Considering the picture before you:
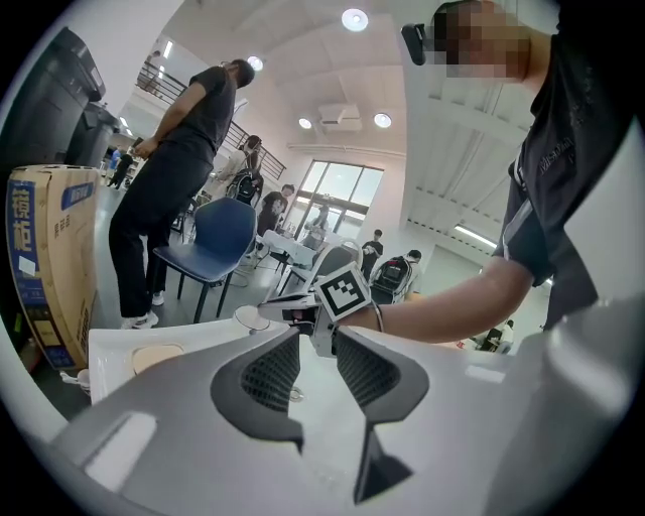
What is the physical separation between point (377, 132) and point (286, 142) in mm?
3855

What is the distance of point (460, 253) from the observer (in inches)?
145.70

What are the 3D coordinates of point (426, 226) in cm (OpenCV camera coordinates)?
(331.1, -90.8, 410.7)

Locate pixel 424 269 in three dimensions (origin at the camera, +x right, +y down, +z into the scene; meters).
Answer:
(3.188, 0.429, 4.083)

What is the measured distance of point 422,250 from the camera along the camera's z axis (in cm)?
417.4

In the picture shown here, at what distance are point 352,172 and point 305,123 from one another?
2.69m

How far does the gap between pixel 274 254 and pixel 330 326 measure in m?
2.16

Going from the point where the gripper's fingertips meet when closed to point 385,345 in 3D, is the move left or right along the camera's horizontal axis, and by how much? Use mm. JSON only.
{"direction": "right", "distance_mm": 28}

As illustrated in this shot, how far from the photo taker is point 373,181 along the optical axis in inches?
200.81

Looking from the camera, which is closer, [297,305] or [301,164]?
[297,305]

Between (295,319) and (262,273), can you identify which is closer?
(295,319)

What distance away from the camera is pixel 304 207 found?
6127mm

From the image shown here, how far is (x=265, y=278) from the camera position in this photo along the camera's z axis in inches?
87.62

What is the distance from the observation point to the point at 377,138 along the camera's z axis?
453.5 cm

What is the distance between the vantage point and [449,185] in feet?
6.60

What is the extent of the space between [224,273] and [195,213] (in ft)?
1.64

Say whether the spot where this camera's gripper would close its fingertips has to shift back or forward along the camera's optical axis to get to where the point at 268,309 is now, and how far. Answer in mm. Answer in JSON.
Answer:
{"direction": "forward", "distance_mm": 136}

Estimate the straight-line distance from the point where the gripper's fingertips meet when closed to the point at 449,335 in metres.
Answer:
0.25

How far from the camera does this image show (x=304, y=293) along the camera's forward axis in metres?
0.30

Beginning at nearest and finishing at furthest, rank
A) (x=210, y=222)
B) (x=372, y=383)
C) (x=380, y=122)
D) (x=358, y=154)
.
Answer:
(x=372, y=383) → (x=210, y=222) → (x=380, y=122) → (x=358, y=154)

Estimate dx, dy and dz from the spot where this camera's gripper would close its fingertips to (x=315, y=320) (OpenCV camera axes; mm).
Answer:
(-15, 57, 133)

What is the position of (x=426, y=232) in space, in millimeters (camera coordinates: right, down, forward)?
(3338, -726, 4156)

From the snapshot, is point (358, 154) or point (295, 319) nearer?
point (295, 319)

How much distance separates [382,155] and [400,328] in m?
6.24

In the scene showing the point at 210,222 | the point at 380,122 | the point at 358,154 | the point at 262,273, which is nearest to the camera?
the point at 210,222

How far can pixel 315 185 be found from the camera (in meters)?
6.05

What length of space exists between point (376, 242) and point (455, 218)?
1.98 meters
